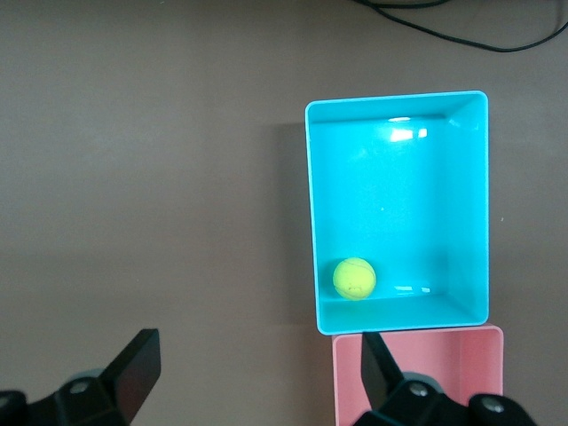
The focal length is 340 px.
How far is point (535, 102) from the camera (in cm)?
54.6
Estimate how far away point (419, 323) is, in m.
0.486
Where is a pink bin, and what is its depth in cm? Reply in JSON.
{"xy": [462, 358], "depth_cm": 57.4}
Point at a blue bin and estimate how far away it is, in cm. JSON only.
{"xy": [397, 163], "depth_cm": 55.6}
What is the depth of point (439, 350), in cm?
57.9
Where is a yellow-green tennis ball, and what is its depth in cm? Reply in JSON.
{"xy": [353, 274], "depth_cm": 51.4}
